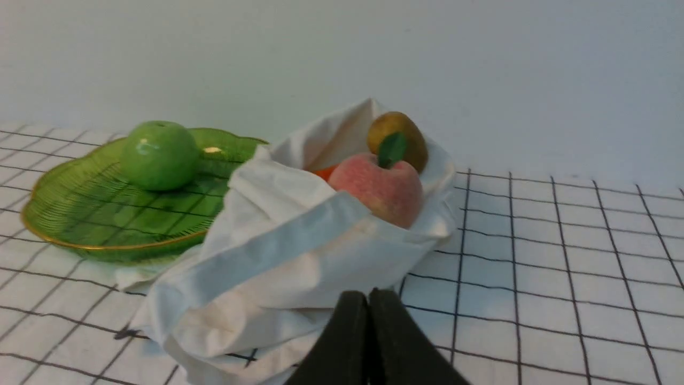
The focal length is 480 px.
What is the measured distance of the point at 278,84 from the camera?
59.1 cm

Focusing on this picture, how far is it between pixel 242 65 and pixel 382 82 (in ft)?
0.56

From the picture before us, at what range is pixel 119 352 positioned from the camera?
0.36 m

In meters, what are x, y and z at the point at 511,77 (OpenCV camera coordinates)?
(0.173, -0.135, 0.531)

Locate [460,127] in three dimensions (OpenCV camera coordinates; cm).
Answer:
(12.9, -8.8, 57.6)

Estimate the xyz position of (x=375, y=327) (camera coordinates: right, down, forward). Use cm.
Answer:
(0.5, 2.5, 9.7)

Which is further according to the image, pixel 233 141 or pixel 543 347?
pixel 233 141

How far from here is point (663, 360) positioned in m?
0.36

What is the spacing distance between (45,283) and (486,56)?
0.48 metres

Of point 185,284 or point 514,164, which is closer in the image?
point 185,284

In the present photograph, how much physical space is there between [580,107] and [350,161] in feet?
1.01

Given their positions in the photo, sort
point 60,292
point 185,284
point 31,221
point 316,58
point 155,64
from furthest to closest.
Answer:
point 155,64, point 316,58, point 31,221, point 60,292, point 185,284

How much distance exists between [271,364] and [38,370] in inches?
6.57

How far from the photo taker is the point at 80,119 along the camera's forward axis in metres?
0.68

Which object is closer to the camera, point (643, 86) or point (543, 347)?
point (543, 347)

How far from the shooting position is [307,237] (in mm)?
299

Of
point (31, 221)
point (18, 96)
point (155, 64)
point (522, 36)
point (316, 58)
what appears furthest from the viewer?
point (18, 96)

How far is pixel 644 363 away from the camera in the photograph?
35.7 centimetres

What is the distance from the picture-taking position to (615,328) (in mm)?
386

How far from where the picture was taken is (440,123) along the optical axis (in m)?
0.58

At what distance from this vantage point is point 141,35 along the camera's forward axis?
59.0 centimetres

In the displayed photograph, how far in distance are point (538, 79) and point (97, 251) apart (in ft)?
1.52

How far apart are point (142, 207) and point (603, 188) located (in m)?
0.52
